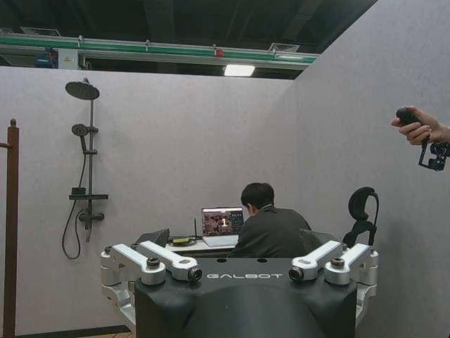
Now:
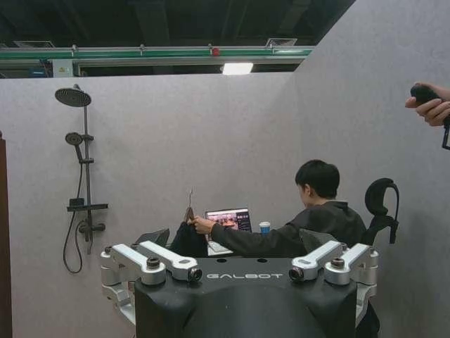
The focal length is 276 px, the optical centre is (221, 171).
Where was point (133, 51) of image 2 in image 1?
[138, 45]
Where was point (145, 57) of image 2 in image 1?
[150, 52]
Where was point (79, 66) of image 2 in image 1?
[85, 57]
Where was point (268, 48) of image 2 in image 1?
[270, 53]
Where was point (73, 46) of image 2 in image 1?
[79, 37]
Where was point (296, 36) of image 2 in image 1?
[298, 43]
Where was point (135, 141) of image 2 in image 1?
[138, 136]
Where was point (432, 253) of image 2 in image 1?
[408, 258]
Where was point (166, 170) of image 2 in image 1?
[166, 166]
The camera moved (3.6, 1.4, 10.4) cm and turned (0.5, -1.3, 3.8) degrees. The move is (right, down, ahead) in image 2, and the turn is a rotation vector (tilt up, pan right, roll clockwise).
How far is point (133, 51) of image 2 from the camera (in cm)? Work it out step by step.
Match in image 1: (138, 45)
Lens distortion: small
Without the rotation = (138, 45) rotated by (-0.5, 1.3, -3.8) degrees = (137, 54)
Parallax in x = 137 - 133 = 4 px, too small to triangulate
Estimated depth ≈ 385.2 cm
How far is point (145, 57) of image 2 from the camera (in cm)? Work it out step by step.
Match in image 1: (150, 52)
Lens distortion: small
Without the rotation = (150, 52) rotated by (-0.5, 1.3, -3.8) degrees = (149, 60)
Parallax in x = 149 - 145 = 4 px, too small to triangulate
Estimated depth ≈ 386.4 cm
